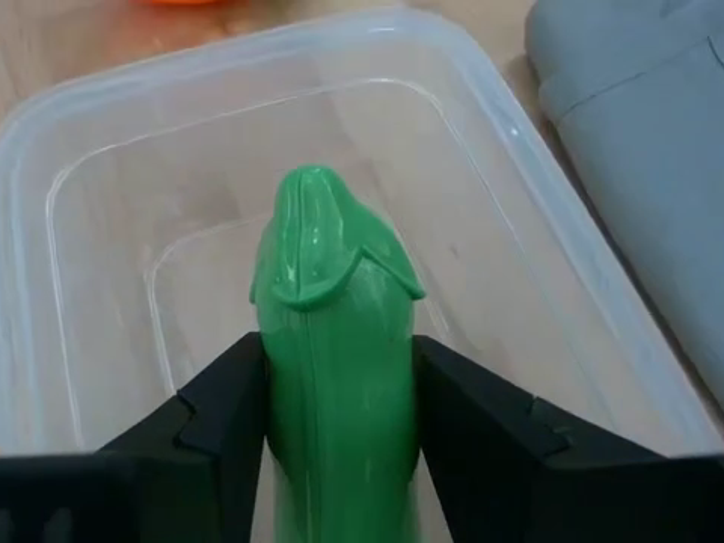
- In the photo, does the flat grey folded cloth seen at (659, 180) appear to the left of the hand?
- No
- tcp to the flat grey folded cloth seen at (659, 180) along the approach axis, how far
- 4.9cm
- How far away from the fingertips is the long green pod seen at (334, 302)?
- 2.7cm
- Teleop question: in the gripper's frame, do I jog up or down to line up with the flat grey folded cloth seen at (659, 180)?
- Up
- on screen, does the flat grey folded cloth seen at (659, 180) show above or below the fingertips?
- Above
